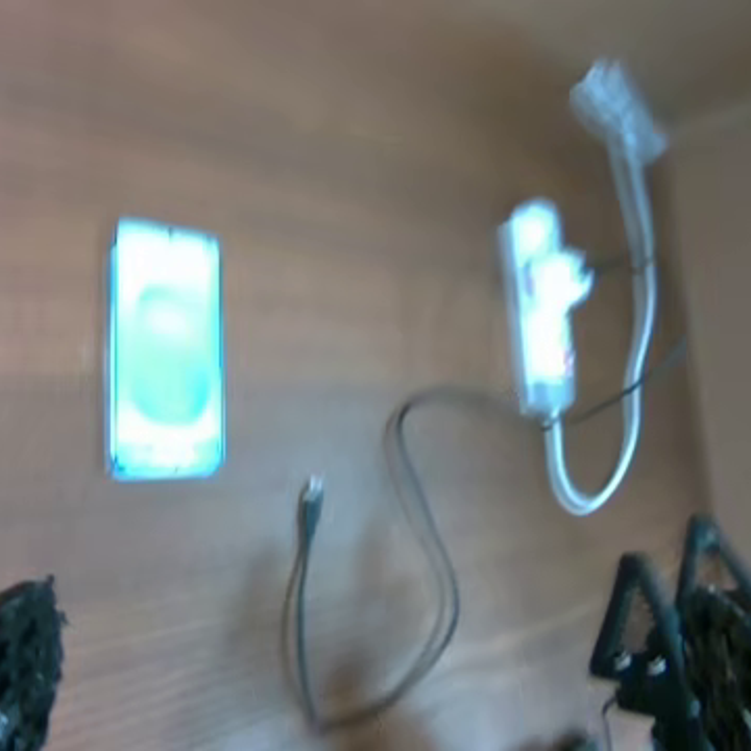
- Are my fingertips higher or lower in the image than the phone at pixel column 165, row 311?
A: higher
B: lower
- B: lower
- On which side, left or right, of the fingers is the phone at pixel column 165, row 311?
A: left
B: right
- A: left
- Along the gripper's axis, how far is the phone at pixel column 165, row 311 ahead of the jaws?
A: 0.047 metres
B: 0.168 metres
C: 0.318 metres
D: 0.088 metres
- C: 0.318 metres
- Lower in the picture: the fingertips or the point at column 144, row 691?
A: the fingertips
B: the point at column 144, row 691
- B: the point at column 144, row 691
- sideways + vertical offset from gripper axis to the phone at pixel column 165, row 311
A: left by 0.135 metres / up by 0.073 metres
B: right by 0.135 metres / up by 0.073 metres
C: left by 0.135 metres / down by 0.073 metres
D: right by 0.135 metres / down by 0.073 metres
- C: left by 0.135 metres / down by 0.073 metres
